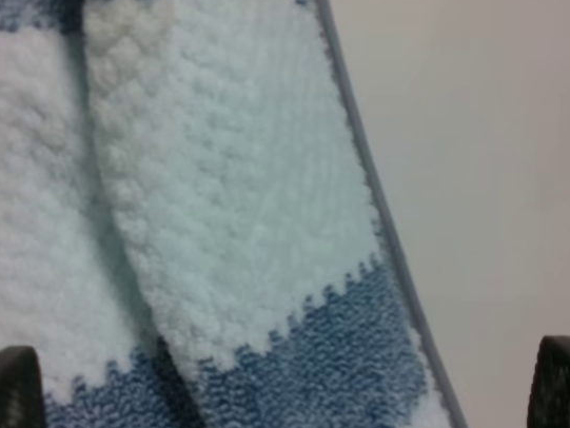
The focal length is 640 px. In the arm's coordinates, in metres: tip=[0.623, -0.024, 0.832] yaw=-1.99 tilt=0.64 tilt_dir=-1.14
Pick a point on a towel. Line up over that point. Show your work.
Towel: pixel (154, 213)
Spot straight below the gripper: (201, 357)
Error right in the picture ≈ -0.010 m
Error up in the picture ≈ 0.035 m
Picture right, in the arm's axes = (cos(yaw), sin(yaw)) = (cos(-1.99), sin(-1.99)) = (-0.407, -0.913)
Picture up, in the arm's axes = (-sin(yaw), cos(yaw)) = (0.913, -0.407)
Move = error right * picture right + error up * picture up = -0.010 * (-0.407, -0.913) + 0.035 * (0.913, -0.407) = (0.036, -0.005) m
New position = tip + move = (0.623, -0.024) + (0.036, -0.005) = (0.659, -0.029) m
Length of the move = sqrt(0.036^2 + (-0.005)^2) = 0.036 m
Lined up to begin with (within 0.02 m)? 0.036 >= 0.02, so no
